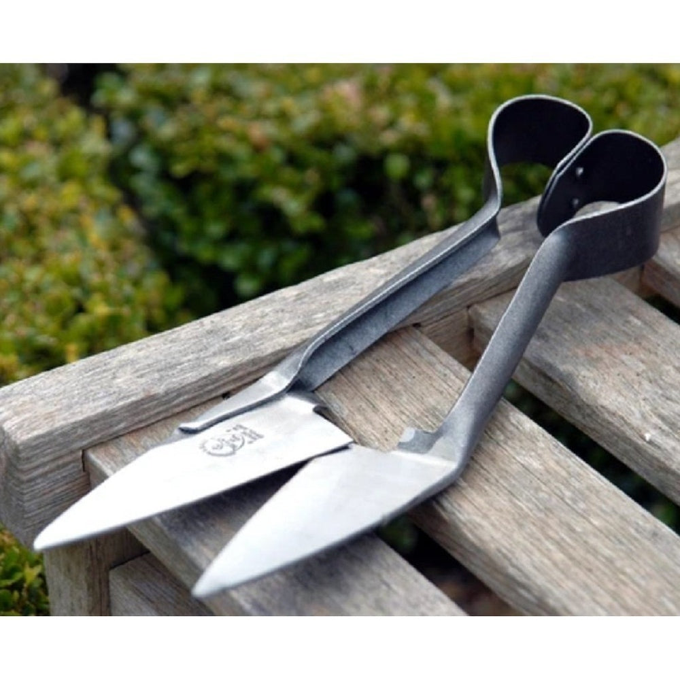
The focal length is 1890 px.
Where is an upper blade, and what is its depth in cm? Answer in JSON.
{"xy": [200, 466], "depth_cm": 74.9}
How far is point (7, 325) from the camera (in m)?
1.044
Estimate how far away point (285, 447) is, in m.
0.765
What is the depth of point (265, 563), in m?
0.700
